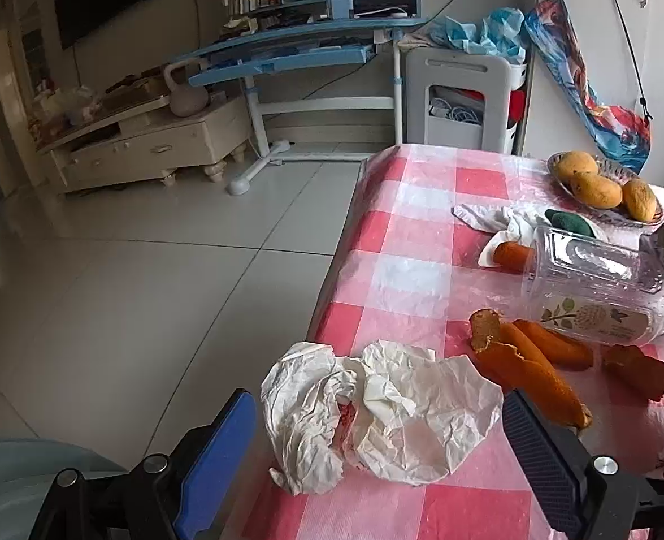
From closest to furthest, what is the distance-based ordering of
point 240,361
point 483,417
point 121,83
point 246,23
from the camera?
point 483,417 < point 240,361 < point 246,23 < point 121,83

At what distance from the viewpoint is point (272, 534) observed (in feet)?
0.429

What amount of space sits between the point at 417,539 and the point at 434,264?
0.190 m

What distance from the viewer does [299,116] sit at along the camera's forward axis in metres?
1.469

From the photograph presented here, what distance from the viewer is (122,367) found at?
76.0 centimetres

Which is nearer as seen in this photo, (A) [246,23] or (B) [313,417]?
(B) [313,417]

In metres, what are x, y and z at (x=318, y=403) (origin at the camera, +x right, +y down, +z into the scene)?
(-0.007, 0.062, 0.154)

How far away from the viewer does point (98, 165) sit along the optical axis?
60.10 inches

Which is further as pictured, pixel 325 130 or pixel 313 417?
pixel 325 130

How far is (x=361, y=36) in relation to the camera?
2.630ft

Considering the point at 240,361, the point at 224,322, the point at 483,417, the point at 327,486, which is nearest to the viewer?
the point at 327,486

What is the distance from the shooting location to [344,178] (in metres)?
1.266

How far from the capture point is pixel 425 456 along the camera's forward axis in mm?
144

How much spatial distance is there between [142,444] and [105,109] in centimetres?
169.9

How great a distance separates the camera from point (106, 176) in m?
1.558

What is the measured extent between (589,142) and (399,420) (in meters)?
1.230

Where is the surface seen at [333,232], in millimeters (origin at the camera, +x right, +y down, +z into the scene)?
(4, -112, 1031)

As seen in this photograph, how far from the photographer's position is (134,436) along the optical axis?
0.614m

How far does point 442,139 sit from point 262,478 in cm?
117.2

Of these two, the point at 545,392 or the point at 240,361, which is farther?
the point at 240,361

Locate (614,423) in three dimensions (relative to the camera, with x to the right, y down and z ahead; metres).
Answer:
(0.164, 0.088, 0.139)

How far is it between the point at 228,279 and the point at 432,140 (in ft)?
2.661

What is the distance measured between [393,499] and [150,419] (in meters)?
0.702
